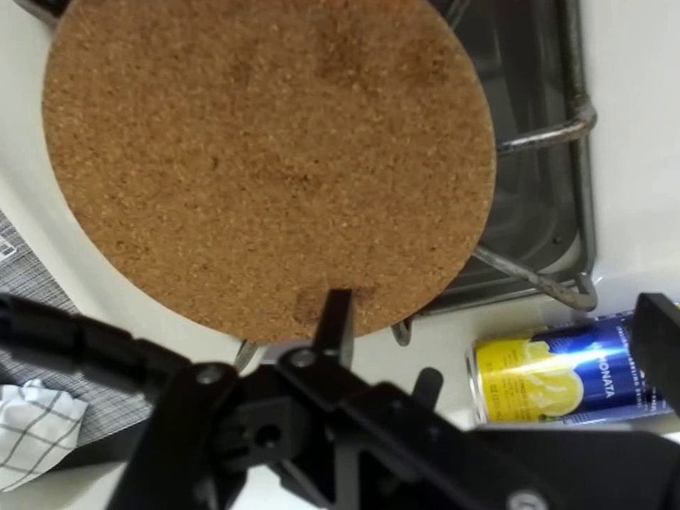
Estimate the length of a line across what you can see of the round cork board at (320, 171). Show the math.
Physical size ≈ 18.4 cm
Endpoints: (55, 171), (494, 171)
Size in the image = 494 - 55 = 439 px
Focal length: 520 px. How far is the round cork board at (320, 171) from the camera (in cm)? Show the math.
Depth = focal length × physical size / size in the image = 520 × 18.4 / 439 = 21.8 cm
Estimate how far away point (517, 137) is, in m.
0.226
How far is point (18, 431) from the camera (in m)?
0.569
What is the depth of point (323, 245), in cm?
23.9
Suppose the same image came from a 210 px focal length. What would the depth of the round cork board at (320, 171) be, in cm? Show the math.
Depth = focal length × physical size / size in the image = 210 × 18.4 / 439 = 8.8 cm
